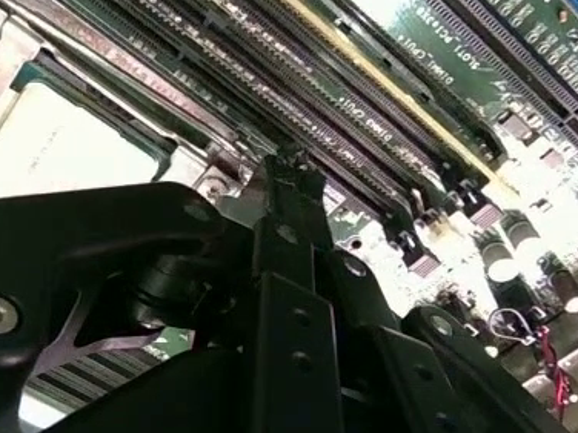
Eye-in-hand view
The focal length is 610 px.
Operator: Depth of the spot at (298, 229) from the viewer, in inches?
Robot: 5.3 inches
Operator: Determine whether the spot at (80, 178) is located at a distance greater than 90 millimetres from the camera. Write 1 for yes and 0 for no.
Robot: 1
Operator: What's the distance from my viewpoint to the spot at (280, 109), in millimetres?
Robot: 155 millimetres
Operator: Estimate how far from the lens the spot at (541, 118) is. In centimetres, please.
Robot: 15.9 centimetres
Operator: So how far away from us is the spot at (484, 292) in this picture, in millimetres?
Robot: 191 millimetres
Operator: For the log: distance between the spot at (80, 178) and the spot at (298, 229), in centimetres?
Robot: 6.2 centimetres
